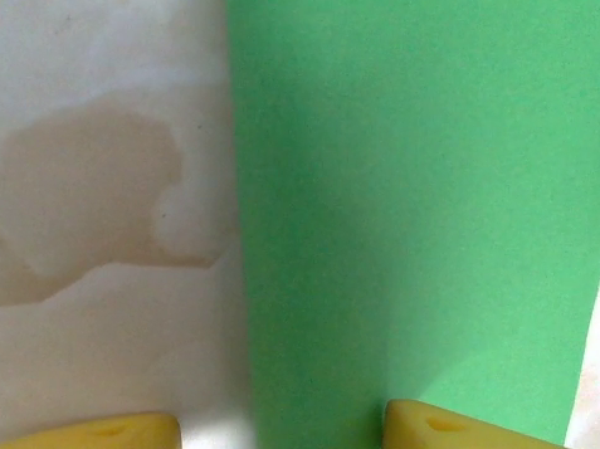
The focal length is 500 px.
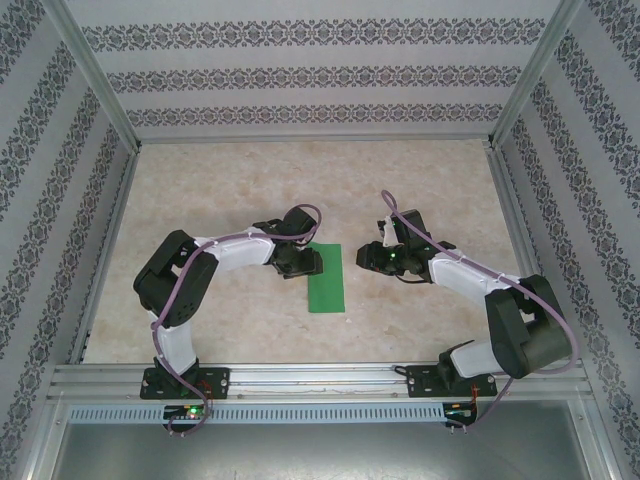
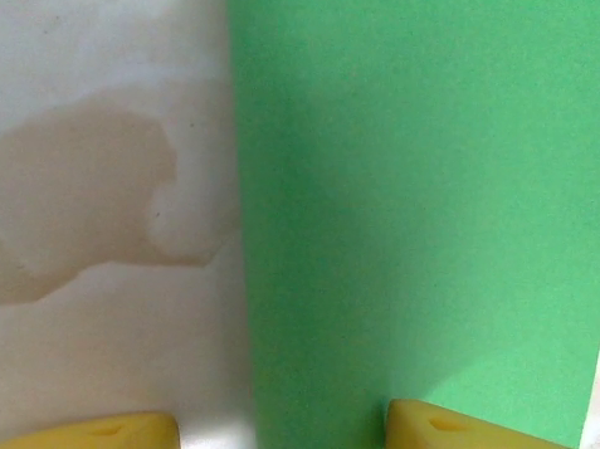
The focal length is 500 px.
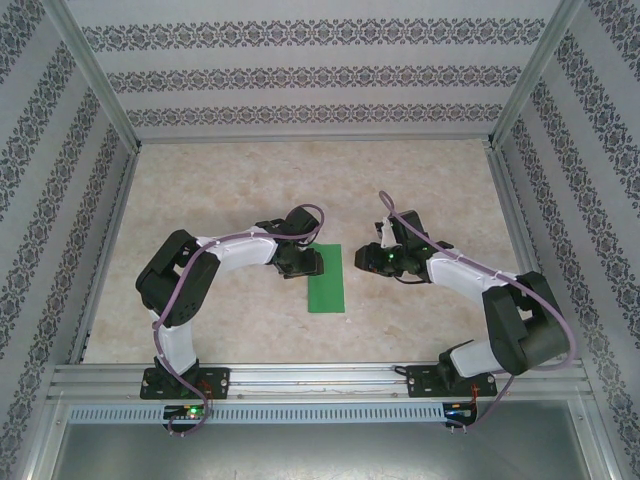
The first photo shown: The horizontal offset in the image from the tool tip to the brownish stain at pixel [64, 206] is 1 inch left.
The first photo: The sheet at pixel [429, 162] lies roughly 2 inches from the fingertips.
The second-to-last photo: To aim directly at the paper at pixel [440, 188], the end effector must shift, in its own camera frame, up.
